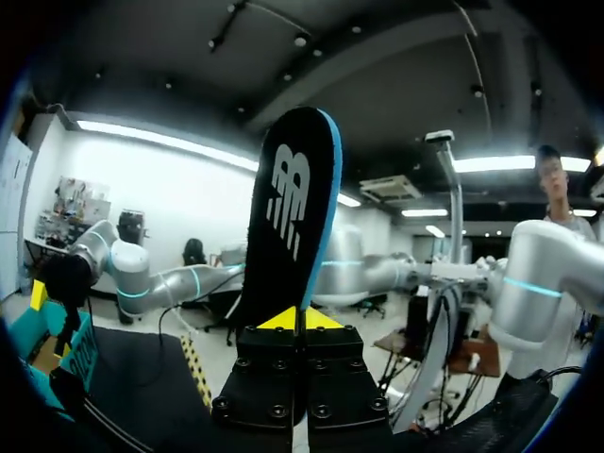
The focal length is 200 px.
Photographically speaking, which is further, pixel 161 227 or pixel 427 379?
pixel 161 227

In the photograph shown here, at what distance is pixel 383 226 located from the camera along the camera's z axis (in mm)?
5049

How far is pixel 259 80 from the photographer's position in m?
2.02

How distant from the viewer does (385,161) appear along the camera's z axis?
3546 mm

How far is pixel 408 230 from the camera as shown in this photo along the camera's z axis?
5.78m

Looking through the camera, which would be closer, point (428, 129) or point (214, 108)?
point (428, 129)

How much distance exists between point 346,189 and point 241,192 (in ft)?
7.37

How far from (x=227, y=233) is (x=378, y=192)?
3020 millimetres

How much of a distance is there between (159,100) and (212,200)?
1945 millimetres

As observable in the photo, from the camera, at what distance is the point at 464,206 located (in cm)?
374.6

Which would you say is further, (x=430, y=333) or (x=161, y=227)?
(x=161, y=227)

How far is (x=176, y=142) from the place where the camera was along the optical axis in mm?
2213

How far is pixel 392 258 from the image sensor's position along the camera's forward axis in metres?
0.57

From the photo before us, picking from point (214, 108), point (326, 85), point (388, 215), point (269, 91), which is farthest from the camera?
point (388, 215)

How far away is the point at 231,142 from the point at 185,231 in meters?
1.56

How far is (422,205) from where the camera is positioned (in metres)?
4.23

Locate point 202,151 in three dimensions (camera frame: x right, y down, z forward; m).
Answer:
(-1.495, -1.200, 2.509)

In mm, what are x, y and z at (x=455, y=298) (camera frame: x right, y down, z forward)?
(488, 213, 476)

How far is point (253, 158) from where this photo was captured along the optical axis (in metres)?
2.94

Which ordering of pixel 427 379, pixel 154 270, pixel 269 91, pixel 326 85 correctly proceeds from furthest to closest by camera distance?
1. pixel 154 270
2. pixel 269 91
3. pixel 326 85
4. pixel 427 379

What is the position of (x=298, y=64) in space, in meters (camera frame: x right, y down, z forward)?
(-0.051, -1.854, 1.622)

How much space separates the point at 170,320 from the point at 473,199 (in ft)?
19.94

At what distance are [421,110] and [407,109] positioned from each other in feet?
0.66
